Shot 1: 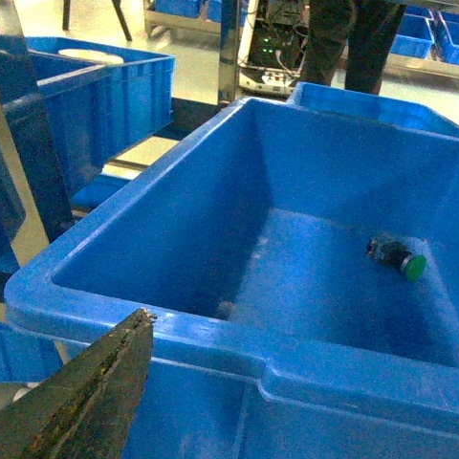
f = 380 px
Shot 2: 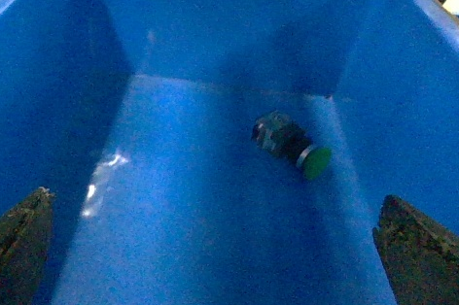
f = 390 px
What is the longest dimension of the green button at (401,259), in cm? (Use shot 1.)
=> About 8.0 cm
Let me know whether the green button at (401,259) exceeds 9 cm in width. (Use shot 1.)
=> No
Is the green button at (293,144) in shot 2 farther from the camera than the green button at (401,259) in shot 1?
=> No
